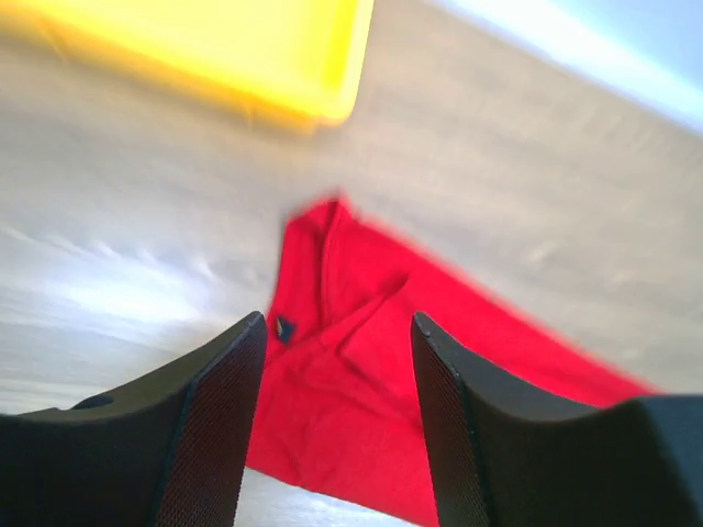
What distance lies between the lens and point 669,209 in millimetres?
551

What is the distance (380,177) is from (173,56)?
191 mm

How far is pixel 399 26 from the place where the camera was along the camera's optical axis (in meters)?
0.440

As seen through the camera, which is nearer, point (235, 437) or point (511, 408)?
point (511, 408)

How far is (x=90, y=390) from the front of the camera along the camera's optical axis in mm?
279

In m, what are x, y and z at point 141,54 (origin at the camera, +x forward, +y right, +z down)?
(0.313, -0.157, -0.158)

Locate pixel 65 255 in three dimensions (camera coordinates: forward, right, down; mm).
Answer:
(289, -196, -9)

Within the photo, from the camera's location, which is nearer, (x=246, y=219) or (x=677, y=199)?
(x=246, y=219)

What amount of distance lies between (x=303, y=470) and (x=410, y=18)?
1.455 ft

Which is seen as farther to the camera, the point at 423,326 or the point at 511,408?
the point at 423,326

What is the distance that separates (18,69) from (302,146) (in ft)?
0.682

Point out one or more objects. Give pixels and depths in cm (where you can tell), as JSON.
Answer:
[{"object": "red t-shirt", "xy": [341, 384], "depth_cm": 33.4}, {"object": "yellow tray", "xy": [220, 55]}]

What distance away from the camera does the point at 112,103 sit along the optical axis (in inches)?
12.56

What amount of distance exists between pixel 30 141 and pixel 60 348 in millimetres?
145

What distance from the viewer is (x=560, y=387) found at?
42.1cm

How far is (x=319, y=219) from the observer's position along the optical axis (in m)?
0.362

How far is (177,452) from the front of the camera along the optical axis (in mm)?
76

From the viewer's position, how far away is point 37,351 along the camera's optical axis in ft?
0.894
